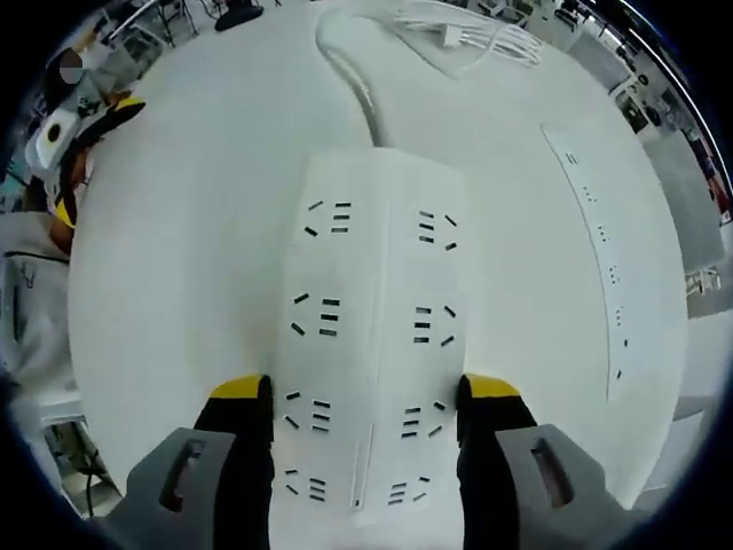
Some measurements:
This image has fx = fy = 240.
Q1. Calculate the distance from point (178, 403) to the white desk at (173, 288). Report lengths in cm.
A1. 7.9

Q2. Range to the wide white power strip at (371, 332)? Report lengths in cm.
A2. 10.2

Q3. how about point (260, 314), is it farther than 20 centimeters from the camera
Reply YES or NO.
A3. NO

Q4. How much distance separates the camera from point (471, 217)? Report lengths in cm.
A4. 13.8

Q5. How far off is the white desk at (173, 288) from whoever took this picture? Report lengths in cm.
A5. 12.2

